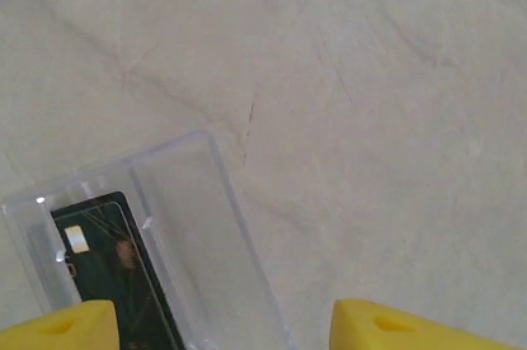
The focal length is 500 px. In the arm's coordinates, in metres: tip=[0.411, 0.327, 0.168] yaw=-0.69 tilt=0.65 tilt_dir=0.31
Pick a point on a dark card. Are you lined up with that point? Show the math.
Dark card: pixel (111, 266)
Spot straight below the gripper: (115, 250)
Gap right in the picture ≈ -0.001 m
Gap up in the picture ≈ -0.008 m
Picture right, in the arm's axes = (cos(yaw), sin(yaw)) = (cos(-0.69), sin(-0.69)) = (0.771, -0.637)
Picture up, in the arm's axes = (-sin(yaw), cos(yaw)) = (0.637, 0.771)
Move = gap right * picture right + gap up * picture up = -0.001 * (0.771, -0.637) + (-0.008) * (0.637, 0.771) = (-0.006, -0.006) m
New position = tip + move = (0.411, 0.327) + (-0.006, -0.006) = (0.405, 0.321) m
Distance to move = sqrt((-0.006)^2 + (-0.006)^2) = 0.008 m
Lined up (within 0.02 m)? 0.008 < 0.02, so yes
